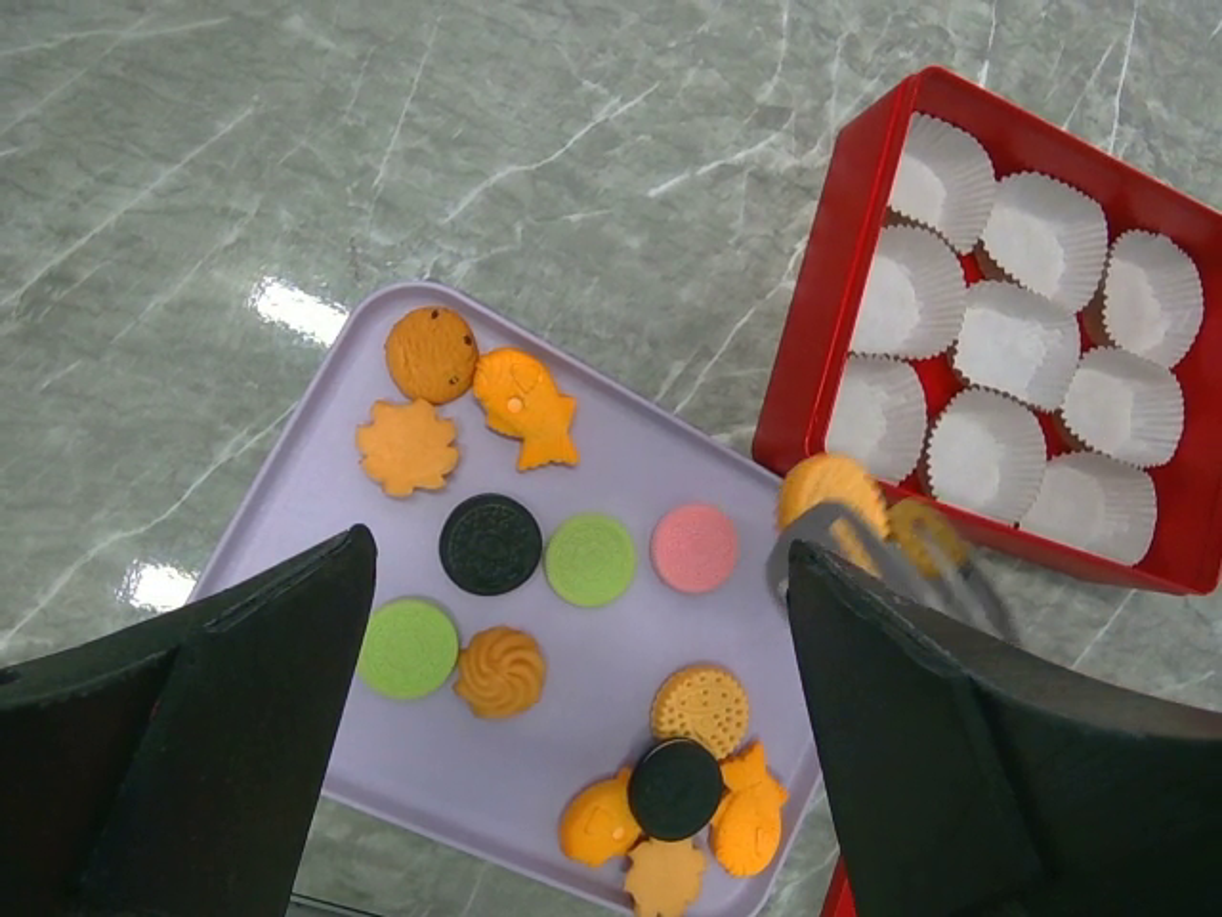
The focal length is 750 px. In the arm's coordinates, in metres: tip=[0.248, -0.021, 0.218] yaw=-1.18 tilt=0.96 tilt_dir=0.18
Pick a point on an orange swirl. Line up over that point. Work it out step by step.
Orange swirl: pixel (503, 667)
Going straight down, the gripper lands at: (472, 522)
Offset right in the image ≈ 0.015 m
Offset up in the image ≈ -0.065 m
Image right, in the arm's axes = (cos(yaw), sin(yaw)) = (cos(-1.18), sin(-1.18)) = (0.381, -0.925)
Image up, in the arm's axes = (-sin(yaw), cos(yaw)) = (0.925, 0.381)
Move = offset right · image right + offset up · image up = 0.015 · (0.381, -0.925) + (-0.065) · (0.925, 0.381) = (-0.054, -0.039) m
Target = tip + move = (0.248, -0.021) + (-0.054, -0.039) = (0.194, -0.060) m
Length of the move = √((-0.054)² + (-0.039)²) = 0.067 m
Lined up already (within 0.02 m)? 0.067 ≥ 0.02, so no
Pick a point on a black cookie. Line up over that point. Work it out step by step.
Black cookie: pixel (489, 545)
Going straight down, the gripper lands at: (472, 522)
Offset right in the image ≈ 0.008 m
Offset up in the image ≈ -0.010 m
Image right, in the arm's axes = (cos(yaw), sin(yaw)) = (cos(-1.18), sin(-1.18)) = (0.381, -0.925)
Image up, in the arm's axes = (-sin(yaw), cos(yaw)) = (0.925, 0.381)
Move = offset right · image right + offset up · image up = 0.008 · (0.381, -0.925) + (-0.010) · (0.925, 0.381) = (-0.006, -0.011) m
Target = tip + move = (0.248, -0.021) + (-0.006, -0.011) = (0.242, -0.032) m
Length of the move = √((-0.006)² + (-0.011)²) = 0.013 m
Lined up already (within 0.02 m)? 0.013 < 0.02, so yes
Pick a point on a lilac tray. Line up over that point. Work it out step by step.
Lilac tray: pixel (485, 788)
Going straight down, the gripper lands at: (472, 522)
Offset right in the image ≈ 0.010 m
Offset up in the image ≈ -0.123 m
Image right, in the arm's axes = (cos(yaw), sin(yaw)) = (cos(-1.18), sin(-1.18)) = (0.381, -0.925)
Image up, in the arm's axes = (-sin(yaw), cos(yaw)) = (0.925, 0.381)
Move = offset right · image right + offset up · image up = 0.010 · (0.381, -0.925) + (-0.123) · (0.925, 0.381) = (-0.110, -0.056) m
Target = tip + move = (0.248, -0.021) + (-0.110, -0.056) = (0.138, -0.077) m
Length of the move = √((-0.110)² + (-0.056)²) = 0.123 m
Lined up already (within 0.02 m)? 0.123 ≥ 0.02, so no
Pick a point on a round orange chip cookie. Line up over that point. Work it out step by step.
Round orange chip cookie: pixel (430, 344)
Going straight down, the gripper lands at: (472, 522)
Offset right in the image ≈ -0.020 m
Offset up in the image ≈ 0.080 m
Image right, in the arm's axes = (cos(yaw), sin(yaw)) = (cos(-1.18), sin(-1.18)) = (0.381, -0.925)
Image up, in the arm's axes = (-sin(yaw), cos(yaw)) = (0.925, 0.381)
Move = offset right · image right + offset up · image up = -0.020 · (0.381, -0.925) + 0.080 · (0.925, 0.381) = (0.066, 0.049) m
Target = tip + move = (0.248, -0.021) + (0.066, 0.049) = (0.314, 0.028) m
Length of the move = √(0.066² + 0.049²) = 0.082 m
Lined up already (within 0.02 m)? 0.082 ≥ 0.02, so no
